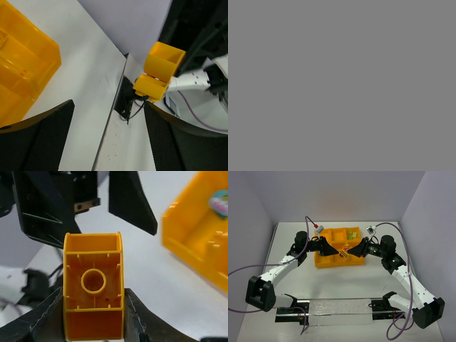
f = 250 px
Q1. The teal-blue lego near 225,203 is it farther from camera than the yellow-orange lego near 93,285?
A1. Yep.

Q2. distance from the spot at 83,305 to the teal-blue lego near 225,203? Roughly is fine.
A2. Approx. 379 millimetres.

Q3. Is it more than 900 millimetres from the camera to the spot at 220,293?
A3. Nope.

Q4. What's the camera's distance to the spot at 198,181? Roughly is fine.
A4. Approx. 439 millimetres.

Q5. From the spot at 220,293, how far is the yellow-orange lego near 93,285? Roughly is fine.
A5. Approx. 330 millimetres.

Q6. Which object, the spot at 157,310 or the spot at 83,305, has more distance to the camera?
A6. The spot at 157,310.

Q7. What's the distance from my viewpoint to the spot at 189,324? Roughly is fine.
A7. Approx. 419 millimetres.

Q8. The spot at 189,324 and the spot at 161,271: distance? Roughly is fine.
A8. Approx. 123 millimetres.

